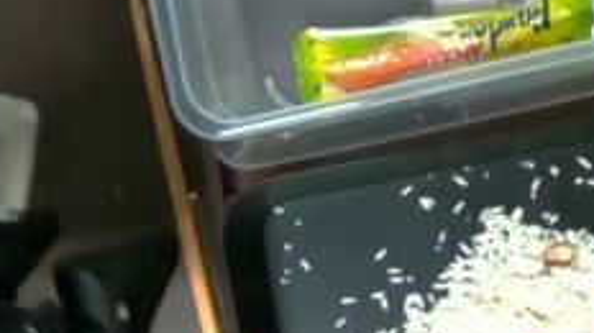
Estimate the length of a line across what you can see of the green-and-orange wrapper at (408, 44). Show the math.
Real size ≈ 13.2 cm
Endpoints: (298, 68), (593, 6)
Size in the image = √((593 - 298)² + (68 - 6)²) = 301 px
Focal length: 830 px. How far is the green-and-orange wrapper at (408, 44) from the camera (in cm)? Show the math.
Distance from the camera = focal length · real size / size in the image = 830 · 13.2 / 301 = 36.4 cm
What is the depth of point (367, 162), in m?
0.388
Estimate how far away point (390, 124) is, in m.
0.390
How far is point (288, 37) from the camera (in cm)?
40.6
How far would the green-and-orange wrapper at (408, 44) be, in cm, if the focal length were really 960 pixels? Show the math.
Distance from the camera = focal length · real size / size in the image = 960 · 13.2 / 301 = 42.1 cm
